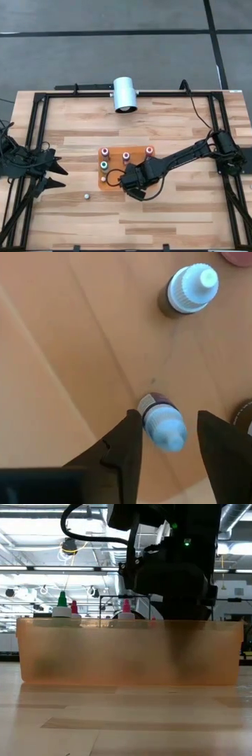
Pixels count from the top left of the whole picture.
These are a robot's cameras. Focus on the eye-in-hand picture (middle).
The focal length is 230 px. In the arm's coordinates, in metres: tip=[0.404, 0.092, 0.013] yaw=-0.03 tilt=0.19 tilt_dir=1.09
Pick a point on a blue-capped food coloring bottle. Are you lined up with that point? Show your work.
Blue-capped food coloring bottle: pixel (162, 423)
Going straight down, the gripper lands at: (170, 418)
Error right in the picture ~ -0.007 m
Error up in the picture ~ 0.004 m
Picture right, in the arm's axes = (cos(yaw), sin(yaw)) = (cos(-0.03), sin(-0.03)) = (1.000, -0.030)
Picture up, in the arm's axes = (-sin(yaw), cos(yaw)) = (0.030, 1.000)
Move = error right * picture right + error up * picture up = -0.007 * (1.000, -0.030) + 0.004 * (0.030, 1.000) = (-0.007, 0.004) m
New position = tip + move = (0.404, 0.092) + (-0.007, 0.004) = (0.397, 0.096) m
Distance to move = sqrt((-0.007)**2 + 0.004**2) = 0.008 m
Lined up (within 0.02 m)? 0.008 < 0.02, so yes
